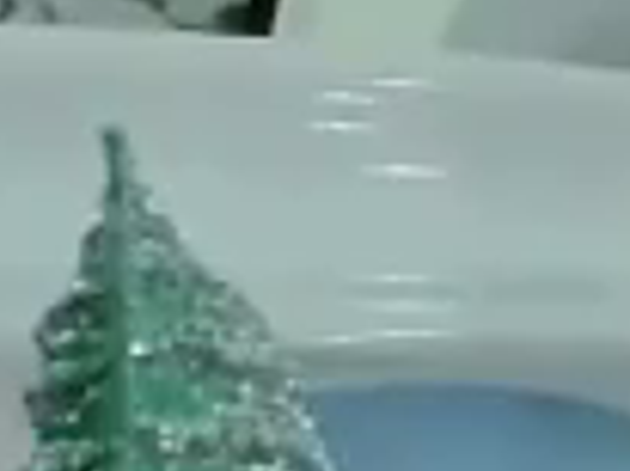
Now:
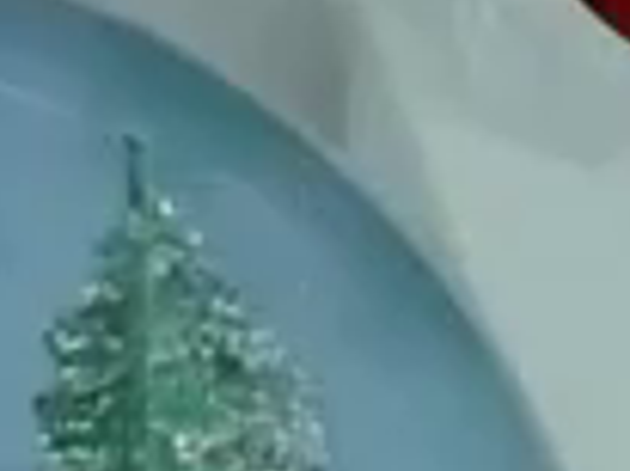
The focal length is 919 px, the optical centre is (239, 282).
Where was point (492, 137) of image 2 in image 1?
out of view
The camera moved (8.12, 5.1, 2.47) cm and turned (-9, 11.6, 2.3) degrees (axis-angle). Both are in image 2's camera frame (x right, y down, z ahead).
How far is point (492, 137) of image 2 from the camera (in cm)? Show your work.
In image 1: out of view, so can't triangulate
Estimated depth ≈ 19.4 cm
